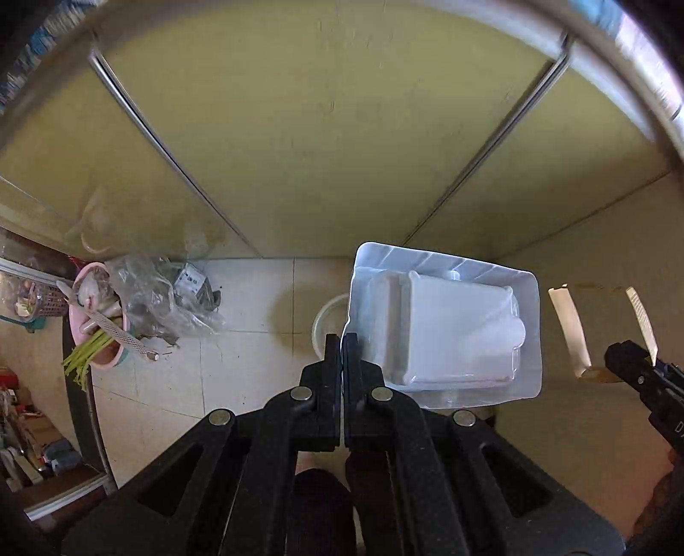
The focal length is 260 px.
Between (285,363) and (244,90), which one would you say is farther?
(285,363)

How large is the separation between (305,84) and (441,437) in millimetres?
237

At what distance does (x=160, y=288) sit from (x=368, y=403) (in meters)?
0.618

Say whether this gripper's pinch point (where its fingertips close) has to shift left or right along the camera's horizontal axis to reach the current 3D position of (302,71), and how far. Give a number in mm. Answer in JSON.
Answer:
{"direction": "left", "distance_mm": 31}

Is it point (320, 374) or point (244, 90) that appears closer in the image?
point (320, 374)

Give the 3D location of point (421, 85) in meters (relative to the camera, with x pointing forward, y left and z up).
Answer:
(0.168, -0.064, 0.157)

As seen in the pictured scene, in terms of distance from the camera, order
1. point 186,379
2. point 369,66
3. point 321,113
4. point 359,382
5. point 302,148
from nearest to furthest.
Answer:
point 359,382 → point 369,66 → point 321,113 → point 302,148 → point 186,379

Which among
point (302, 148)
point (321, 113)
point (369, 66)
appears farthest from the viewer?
point (302, 148)

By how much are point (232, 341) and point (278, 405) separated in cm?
58.8

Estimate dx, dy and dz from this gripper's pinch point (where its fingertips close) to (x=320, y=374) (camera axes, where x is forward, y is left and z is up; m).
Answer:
(-0.037, 0.008, -0.002)

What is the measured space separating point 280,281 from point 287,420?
57.7 centimetres

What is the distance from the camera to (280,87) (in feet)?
0.560

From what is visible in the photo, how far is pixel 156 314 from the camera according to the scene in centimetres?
47.6

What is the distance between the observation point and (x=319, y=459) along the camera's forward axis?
0.578 m

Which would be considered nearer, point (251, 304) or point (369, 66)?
point (369, 66)

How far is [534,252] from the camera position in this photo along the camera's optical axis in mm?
508

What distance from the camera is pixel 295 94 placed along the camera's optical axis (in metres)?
0.181

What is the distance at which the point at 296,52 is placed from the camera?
0.137 m

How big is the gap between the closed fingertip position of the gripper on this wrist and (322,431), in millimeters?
64

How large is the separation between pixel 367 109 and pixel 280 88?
79 mm

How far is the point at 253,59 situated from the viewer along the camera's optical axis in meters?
0.137

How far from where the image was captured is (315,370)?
9.6cm

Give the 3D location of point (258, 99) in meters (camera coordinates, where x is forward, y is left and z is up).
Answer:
(0.180, 0.073, 0.152)

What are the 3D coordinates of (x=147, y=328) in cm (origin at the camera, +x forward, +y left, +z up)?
(47.5, 44.9, -11.8)

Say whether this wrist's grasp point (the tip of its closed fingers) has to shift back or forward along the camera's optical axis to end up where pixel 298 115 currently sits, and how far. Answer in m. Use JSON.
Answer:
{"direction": "forward", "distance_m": 0.075}

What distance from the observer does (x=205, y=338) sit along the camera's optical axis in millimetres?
583

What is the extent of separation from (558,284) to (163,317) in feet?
2.874
